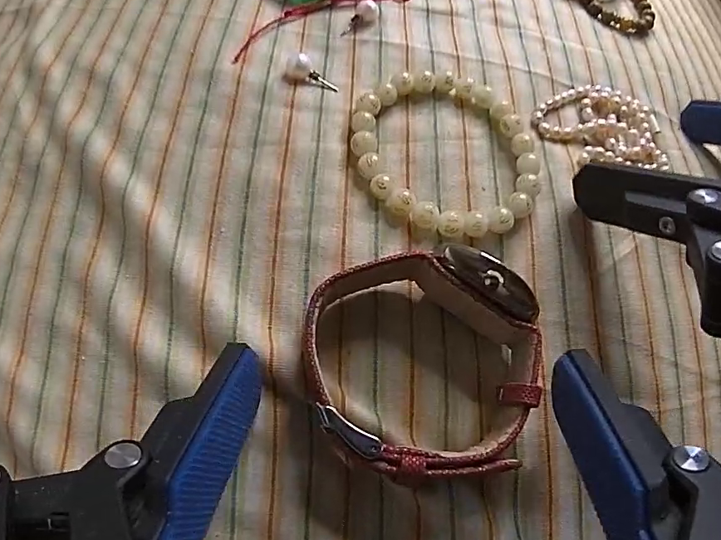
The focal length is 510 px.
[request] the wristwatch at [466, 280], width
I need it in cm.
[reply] About 5.5 cm across.
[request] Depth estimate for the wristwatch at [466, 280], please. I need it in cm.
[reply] 12.1 cm from the camera.
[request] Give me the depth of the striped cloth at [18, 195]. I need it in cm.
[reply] The striped cloth at [18, 195] sits about 12.6 cm away.
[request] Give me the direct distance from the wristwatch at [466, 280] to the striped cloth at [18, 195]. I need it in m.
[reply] Roughly 0.135 m in a straight line.
